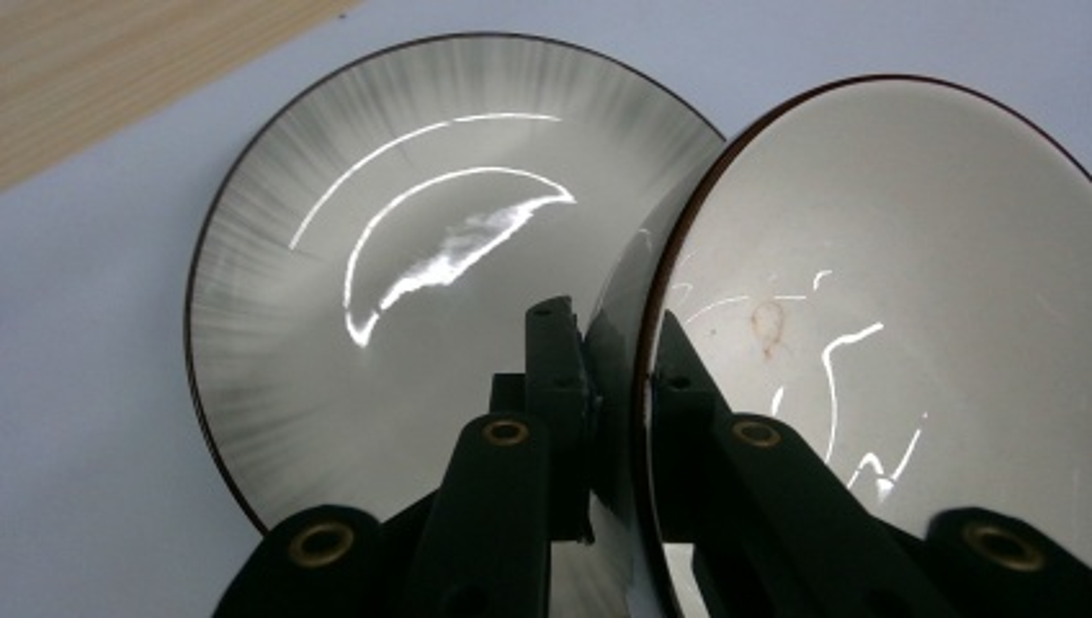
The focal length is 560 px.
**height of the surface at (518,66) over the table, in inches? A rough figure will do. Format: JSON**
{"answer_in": 1}

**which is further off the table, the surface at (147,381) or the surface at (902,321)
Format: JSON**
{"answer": "surface at (902,321)"}

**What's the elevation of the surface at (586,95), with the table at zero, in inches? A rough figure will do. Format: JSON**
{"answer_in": 1}

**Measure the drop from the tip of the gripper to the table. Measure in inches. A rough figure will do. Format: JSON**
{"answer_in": 3}

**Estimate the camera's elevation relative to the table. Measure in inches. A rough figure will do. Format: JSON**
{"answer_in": 7}

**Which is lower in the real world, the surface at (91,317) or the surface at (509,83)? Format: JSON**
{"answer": "surface at (91,317)"}

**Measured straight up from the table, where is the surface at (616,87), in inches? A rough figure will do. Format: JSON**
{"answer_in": 1}

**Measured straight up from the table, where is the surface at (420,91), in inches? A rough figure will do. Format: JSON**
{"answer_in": 1}

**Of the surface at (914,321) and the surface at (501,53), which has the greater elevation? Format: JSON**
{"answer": "surface at (914,321)"}

